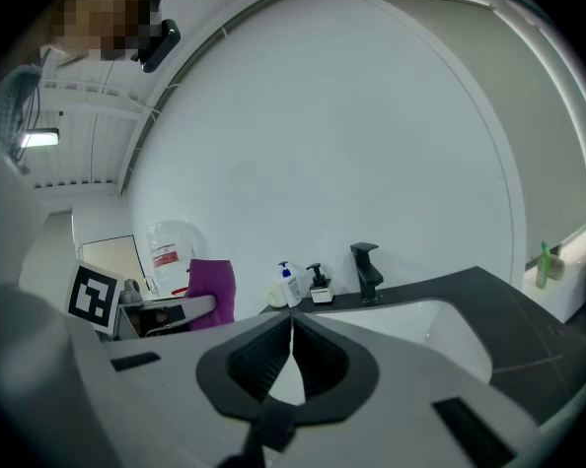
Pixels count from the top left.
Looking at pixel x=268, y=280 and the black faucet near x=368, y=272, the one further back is pixel x=268, y=280.
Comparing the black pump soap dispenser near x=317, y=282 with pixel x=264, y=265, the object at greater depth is pixel x=264, y=265.
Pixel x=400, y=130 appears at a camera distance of 37 cm.
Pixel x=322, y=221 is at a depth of 52 cm.
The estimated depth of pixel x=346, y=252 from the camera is 50 cm.
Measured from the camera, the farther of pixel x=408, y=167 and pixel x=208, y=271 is pixel x=408, y=167.
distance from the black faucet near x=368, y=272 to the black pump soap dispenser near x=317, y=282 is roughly 21 cm
